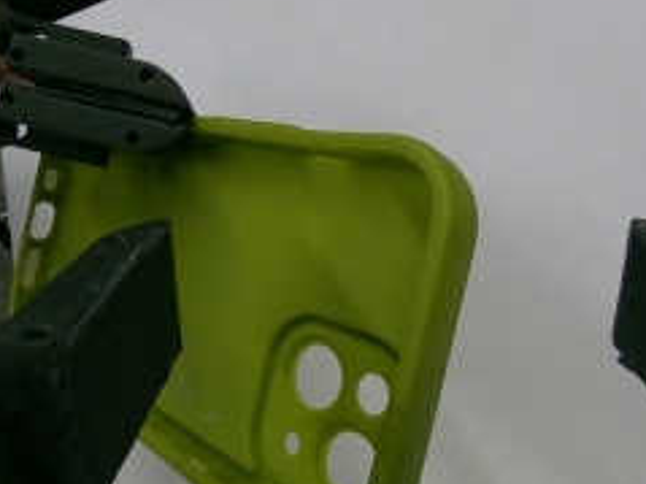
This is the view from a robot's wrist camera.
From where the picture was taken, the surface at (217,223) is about 5.5 inches away.
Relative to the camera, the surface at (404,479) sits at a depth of 3.9 inches.
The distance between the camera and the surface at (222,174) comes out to 5.5 inches.
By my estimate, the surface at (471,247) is 3.9 inches from the camera.
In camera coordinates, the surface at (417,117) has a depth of 12.1 inches.
